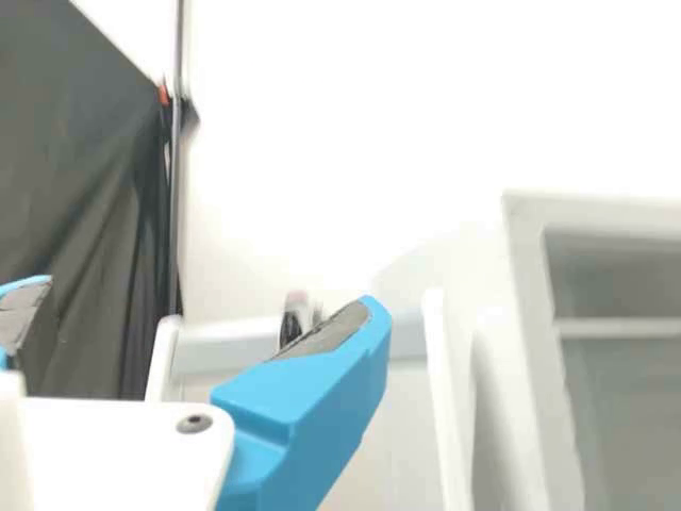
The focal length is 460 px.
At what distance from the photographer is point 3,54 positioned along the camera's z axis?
23.91 inches
